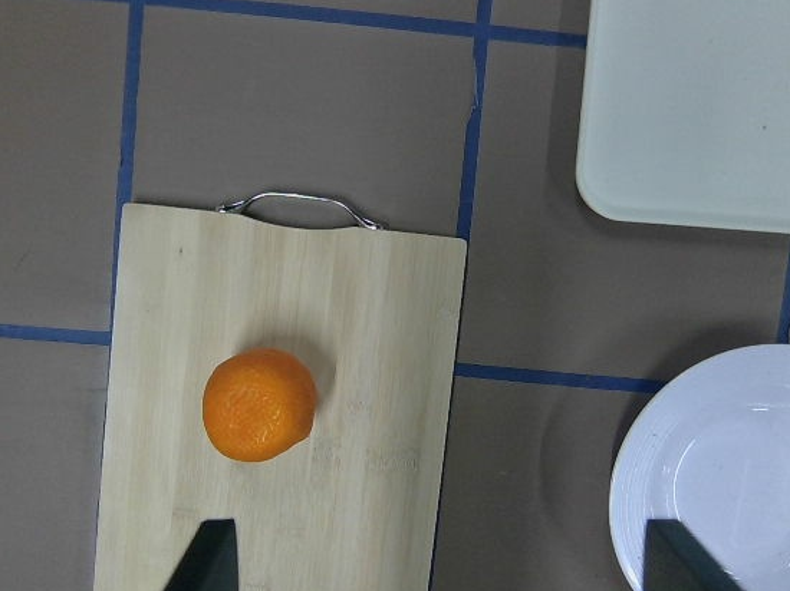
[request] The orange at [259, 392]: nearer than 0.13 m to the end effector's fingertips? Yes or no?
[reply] no
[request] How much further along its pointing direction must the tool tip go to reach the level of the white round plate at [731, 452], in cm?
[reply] 31.6
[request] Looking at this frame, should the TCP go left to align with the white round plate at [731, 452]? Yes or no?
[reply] no
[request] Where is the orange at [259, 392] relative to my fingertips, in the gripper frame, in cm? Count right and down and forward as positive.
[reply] (-9.0, 2.6, 24.4)
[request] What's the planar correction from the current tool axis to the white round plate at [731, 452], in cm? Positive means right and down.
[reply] (23.8, 8.9)
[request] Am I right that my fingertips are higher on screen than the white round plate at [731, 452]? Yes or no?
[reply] no
